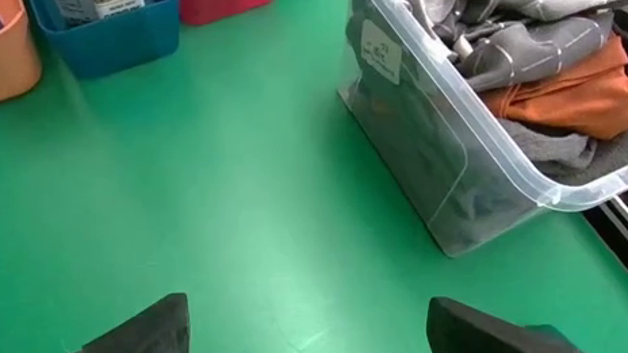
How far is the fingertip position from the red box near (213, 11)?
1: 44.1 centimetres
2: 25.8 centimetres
1
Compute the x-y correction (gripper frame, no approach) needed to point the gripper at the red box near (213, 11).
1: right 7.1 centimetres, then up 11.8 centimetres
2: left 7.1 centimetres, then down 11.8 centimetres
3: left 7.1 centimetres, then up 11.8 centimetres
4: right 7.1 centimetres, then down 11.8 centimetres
3
